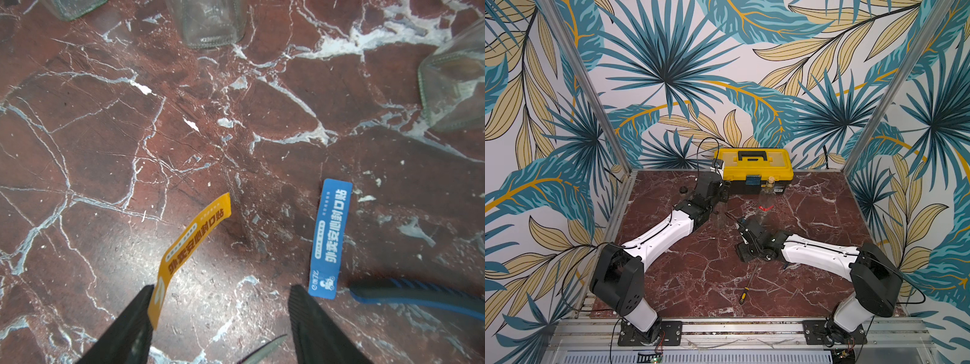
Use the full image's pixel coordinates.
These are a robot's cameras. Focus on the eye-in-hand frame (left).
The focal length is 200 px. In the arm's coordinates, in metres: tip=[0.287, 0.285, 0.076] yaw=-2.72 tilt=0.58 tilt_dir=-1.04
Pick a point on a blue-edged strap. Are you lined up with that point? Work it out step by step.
Blue-edged strap: pixel (439, 302)
Spot straight below the gripper: (227, 259)
Gap right in the picture ~ 0.131 m
Gap up in the picture ~ -0.015 m
Picture right, in the arm's axes = (cos(yaw), sin(yaw)) = (cos(-2.72), sin(-2.72)) = (-0.912, -0.409)
Picture up, in the arm's axes = (-sin(yaw), cos(yaw)) = (0.409, -0.912)
Move = gap right * picture right + gap up * picture up = 0.131 * (-0.912, -0.409) + (-0.015) * (0.409, -0.912) = (-0.126, -0.040) m
Target = tip + move = (0.287, 0.285) + (-0.126, -0.040) = (0.161, 0.245) m
Distance to move = sqrt((-0.126)**2 + (-0.040)**2) = 0.132 m
Lined up (within 0.02 m)? 0.132 >= 0.02, so no
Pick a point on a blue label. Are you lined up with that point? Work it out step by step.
Blue label: pixel (330, 239)
Spot straight below the gripper: (227, 259)
Gap right in the picture ~ 0.076 m
Gap up in the picture ~ 0.016 m
Picture right, in the arm's axes = (cos(yaw), sin(yaw)) = (cos(-2.72), sin(-2.72)) = (-0.912, -0.409)
Picture up, in the arm's axes = (-sin(yaw), cos(yaw)) = (0.409, -0.912)
Move = gap right * picture right + gap up * picture up = 0.076 * (-0.912, -0.409) + 0.016 * (0.409, -0.912) = (-0.063, -0.046) m
Target = tip + move = (0.287, 0.285) + (-0.063, -0.046) = (0.224, 0.239) m
Distance to move = sqrt((-0.063)**2 + (-0.046)**2) = 0.078 m
Lined up (within 0.02 m)? 0.078 >= 0.02, so no
